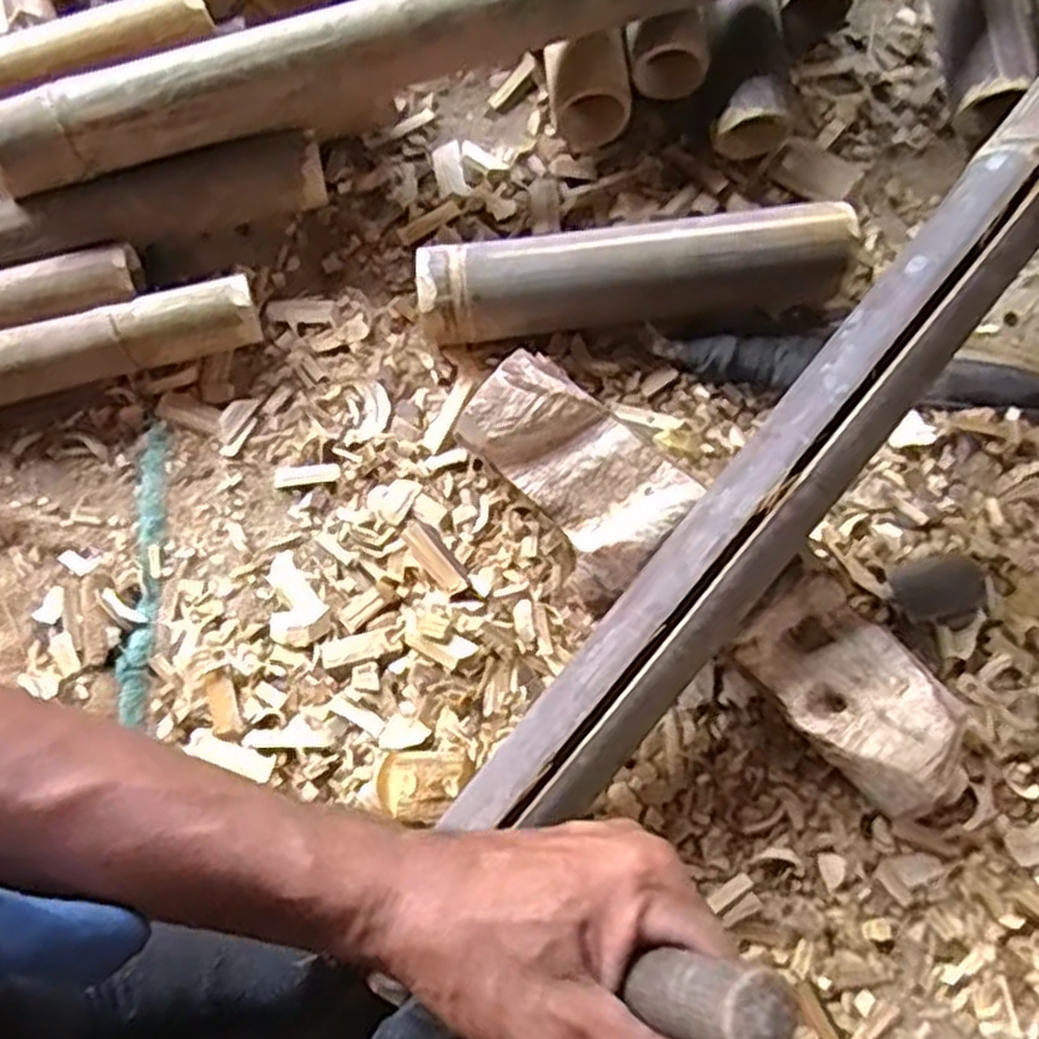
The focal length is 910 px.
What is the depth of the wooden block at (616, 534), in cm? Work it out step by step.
Endpoints: (468, 405), (966, 784)
Actual span ≈ 36.1 cm
Span in the image = √((966 − 468)² + (784 − 405)²) = 626 px
Depth = focal length × actual span / span in the image = 910 × 36.1 / 626 = 52.5 cm
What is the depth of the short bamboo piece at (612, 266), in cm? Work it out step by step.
Endpoints: (416, 301), (854, 249)
Actual span ≈ 27.7 cm
Span in the image = √((854 − 416)² + (301 − 249)²) = 441 px
Depth = focal length × actual span / span in the image = 910 × 27.7 / 441 = 57.2 cm
